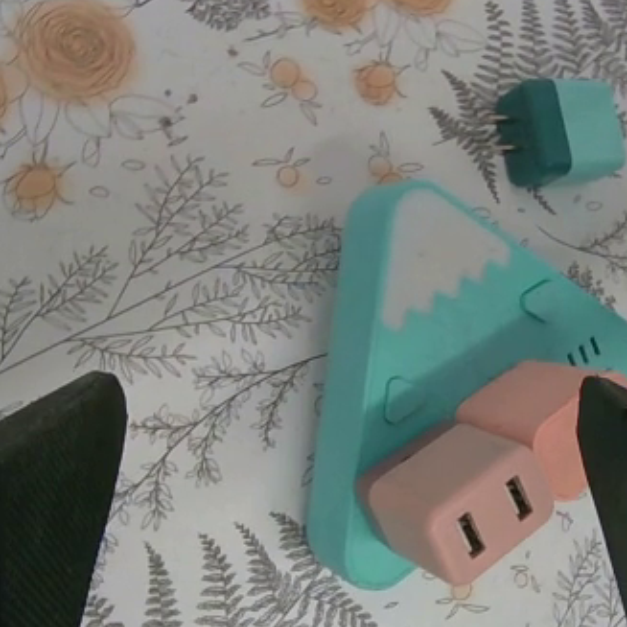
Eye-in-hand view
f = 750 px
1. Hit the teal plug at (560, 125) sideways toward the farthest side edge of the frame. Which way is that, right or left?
left
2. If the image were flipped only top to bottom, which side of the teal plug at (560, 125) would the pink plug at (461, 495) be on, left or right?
left
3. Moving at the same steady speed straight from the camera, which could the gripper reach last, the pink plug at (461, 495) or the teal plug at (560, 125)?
the teal plug
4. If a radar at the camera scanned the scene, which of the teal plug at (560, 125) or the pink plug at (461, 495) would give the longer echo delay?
the teal plug
